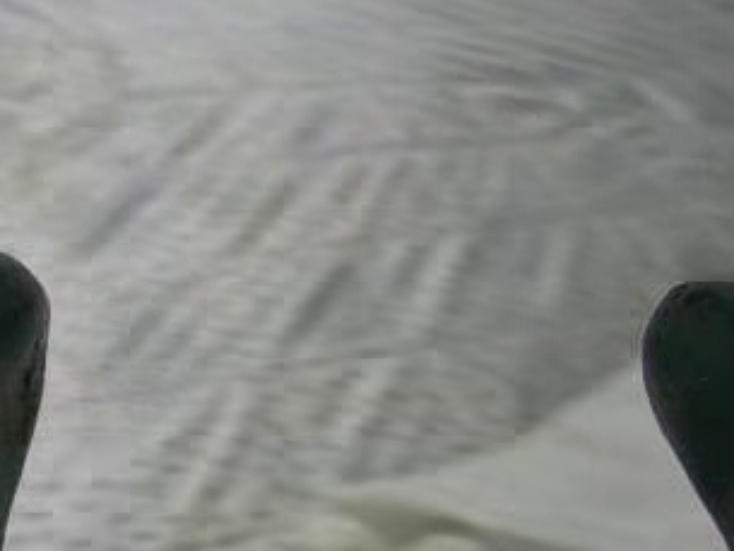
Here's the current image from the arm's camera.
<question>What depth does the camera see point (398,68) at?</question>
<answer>871 mm.</answer>
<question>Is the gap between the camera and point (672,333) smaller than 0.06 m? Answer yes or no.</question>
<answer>No.</answer>
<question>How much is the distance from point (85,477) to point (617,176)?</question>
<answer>498 mm.</answer>
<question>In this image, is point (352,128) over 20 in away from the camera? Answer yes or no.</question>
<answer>Yes.</answer>
